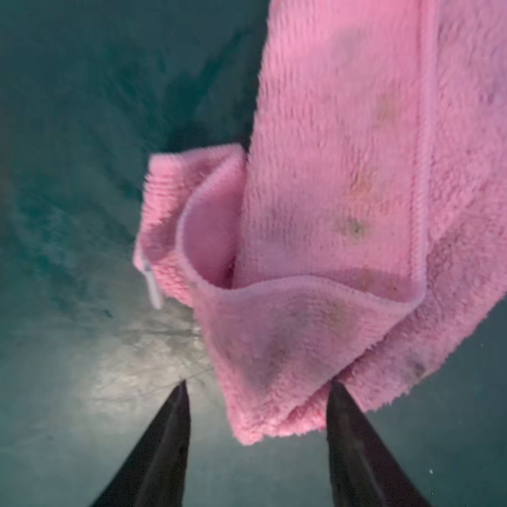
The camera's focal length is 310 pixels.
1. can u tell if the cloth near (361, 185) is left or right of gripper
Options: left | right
right
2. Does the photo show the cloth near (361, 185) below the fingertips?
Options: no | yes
no
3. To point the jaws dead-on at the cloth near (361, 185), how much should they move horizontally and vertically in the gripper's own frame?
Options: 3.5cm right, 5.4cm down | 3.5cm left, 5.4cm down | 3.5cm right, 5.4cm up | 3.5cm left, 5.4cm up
3.5cm right, 5.4cm up
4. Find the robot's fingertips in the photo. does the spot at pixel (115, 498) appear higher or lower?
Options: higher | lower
lower
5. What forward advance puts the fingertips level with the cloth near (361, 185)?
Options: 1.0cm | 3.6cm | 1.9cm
3.6cm
